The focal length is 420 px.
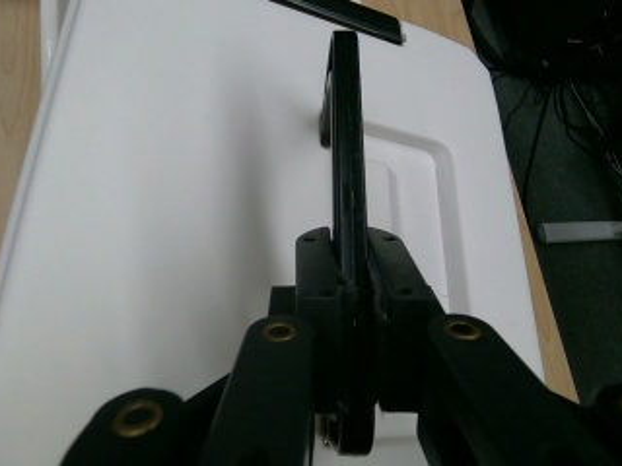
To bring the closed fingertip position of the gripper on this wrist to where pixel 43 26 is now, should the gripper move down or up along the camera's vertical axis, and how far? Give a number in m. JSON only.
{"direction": "up", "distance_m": 0.164}

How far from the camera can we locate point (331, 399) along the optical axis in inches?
3.10

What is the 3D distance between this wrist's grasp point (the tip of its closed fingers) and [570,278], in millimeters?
1512

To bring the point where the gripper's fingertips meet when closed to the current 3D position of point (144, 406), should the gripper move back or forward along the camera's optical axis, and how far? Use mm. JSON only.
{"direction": "back", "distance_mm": 54}

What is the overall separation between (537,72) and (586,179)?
16.69 inches

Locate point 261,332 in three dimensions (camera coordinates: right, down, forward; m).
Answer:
(-0.008, 0.017, 0.072)

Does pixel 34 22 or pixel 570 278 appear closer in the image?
pixel 34 22

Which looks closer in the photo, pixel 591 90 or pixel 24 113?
pixel 24 113

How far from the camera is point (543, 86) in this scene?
1.533 metres

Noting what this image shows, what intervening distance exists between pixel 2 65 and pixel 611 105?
6.498 feet

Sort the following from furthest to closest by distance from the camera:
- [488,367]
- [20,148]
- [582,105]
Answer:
[582,105], [20,148], [488,367]

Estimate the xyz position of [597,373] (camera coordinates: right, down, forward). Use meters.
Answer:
(0.896, 0.441, 1.312)

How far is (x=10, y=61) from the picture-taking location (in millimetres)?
305

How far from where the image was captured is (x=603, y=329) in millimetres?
1371

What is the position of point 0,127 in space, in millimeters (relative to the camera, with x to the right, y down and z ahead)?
(-216, -74, 292)

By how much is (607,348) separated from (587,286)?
0.669 ft

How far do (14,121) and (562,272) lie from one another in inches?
58.62

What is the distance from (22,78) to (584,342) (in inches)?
60.82

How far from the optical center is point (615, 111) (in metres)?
1.625

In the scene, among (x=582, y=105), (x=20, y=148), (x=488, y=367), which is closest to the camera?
(x=488, y=367)

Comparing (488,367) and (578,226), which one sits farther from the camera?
(578,226)

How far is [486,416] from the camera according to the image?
5.4 cm

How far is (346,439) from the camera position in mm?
85

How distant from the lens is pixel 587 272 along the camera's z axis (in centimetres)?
140.8

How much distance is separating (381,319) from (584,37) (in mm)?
1693

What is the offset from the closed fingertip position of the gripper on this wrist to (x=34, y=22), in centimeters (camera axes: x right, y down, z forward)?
(-21.9, -16.7, 20.6)

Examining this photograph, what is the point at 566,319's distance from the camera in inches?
51.81
